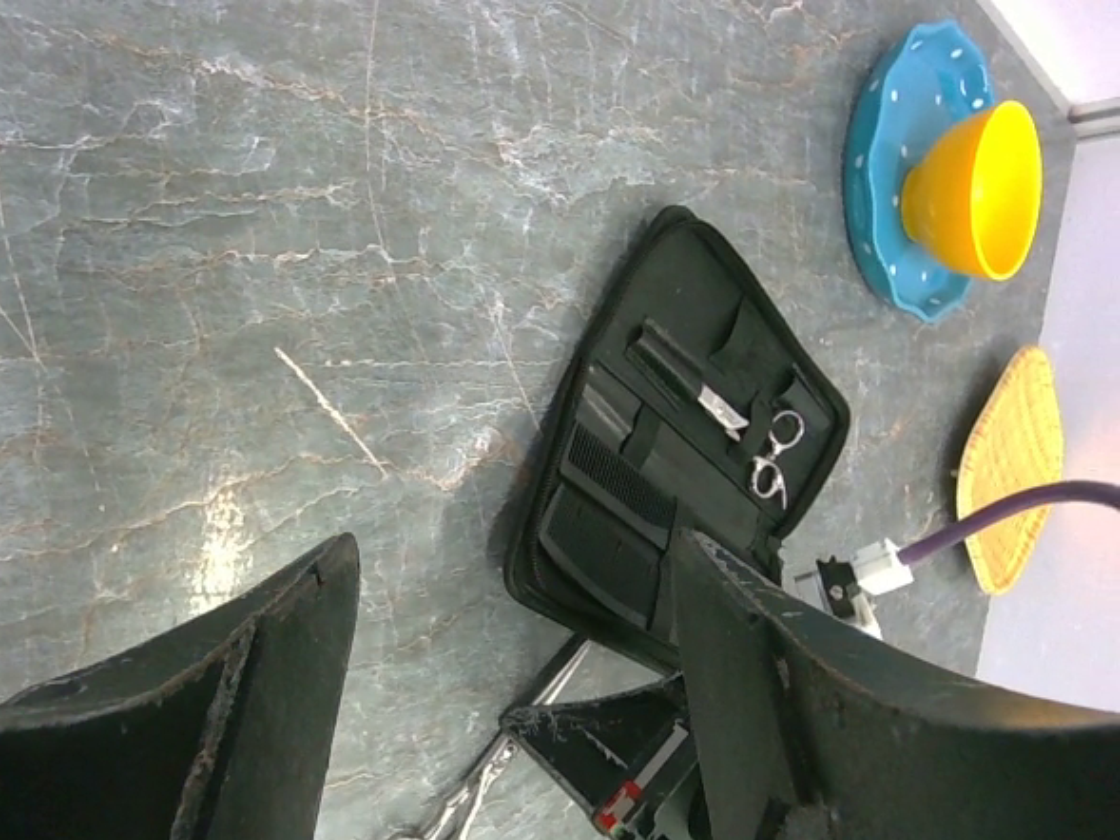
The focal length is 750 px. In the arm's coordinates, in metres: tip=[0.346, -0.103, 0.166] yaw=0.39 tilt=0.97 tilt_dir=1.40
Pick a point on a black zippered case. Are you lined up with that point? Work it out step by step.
Black zippered case: at (636, 464)
Where the gripper would land if lowered straight down: (258, 474)
Error right in the image ≈ 0.190 m
Error up in the image ≈ -0.010 m
Image right, in the arm's axes = (cos(yaw), sin(yaw)) = (cos(0.39), sin(0.39)) = (0.925, 0.380)
Image up, in the arm's axes = (-sin(yaw), cos(yaw)) = (-0.380, 0.925)
Move = error right × image right + error up × image up = 0.190 × (0.925, 0.380) + (-0.010) × (-0.380, 0.925) = (0.180, 0.063) m
Goal = tip + move = (0.346, -0.103) + (0.180, 0.063) = (0.526, -0.040) m
Length of the move = √(0.180² + 0.063²) = 0.191 m
Lined up (within 0.02 m)? 0.191 ≥ 0.02, so no
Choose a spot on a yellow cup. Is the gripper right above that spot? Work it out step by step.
Yellow cup: at (970, 200)
Where the gripper would land if lowered straight down: (258, 474)
Error right in the image ≈ 0.415 m
Error up in the image ≈ 0.143 m
Image right, in the arm's axes = (cos(yaw), sin(yaw)) = (cos(0.39), sin(0.39)) = (0.925, 0.380)
Image up, in the arm's axes = (-sin(yaw), cos(yaw)) = (-0.380, 0.925)
Move = error right × image right + error up × image up = 0.415 × (0.925, 0.380) + 0.143 × (-0.380, 0.925) = (0.330, 0.290) m
Goal = tip + move = (0.346, -0.103) + (0.330, 0.290) = (0.676, 0.187) m
Length of the move = √(0.330² + 0.290²) = 0.439 m
Lined up (within 0.02 m)? 0.439 ≥ 0.02, so no
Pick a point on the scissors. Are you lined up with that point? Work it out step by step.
Scissors: at (767, 479)
Where the gripper would land if lowered straight down: (258, 474)
Error right in the image ≈ 0.306 m
Error up in the image ≈ -0.027 m
Image right, in the arm's axes = (cos(yaw), sin(yaw)) = (cos(0.39), sin(0.39)) = (0.925, 0.380)
Image up, in the arm's axes = (-sin(yaw), cos(yaw)) = (-0.380, 0.925)
Move = error right × image right + error up × image up = 0.306 × (0.925, 0.380) + (-0.027) × (-0.380, 0.925) = (0.293, 0.091) m
Goal = tip + move = (0.346, -0.103) + (0.293, 0.091) = (0.639, -0.012) m
Length of the move = √(0.293² + 0.091²) = 0.307 m
Lined up (within 0.02 m)? 0.307 ≥ 0.02, so no
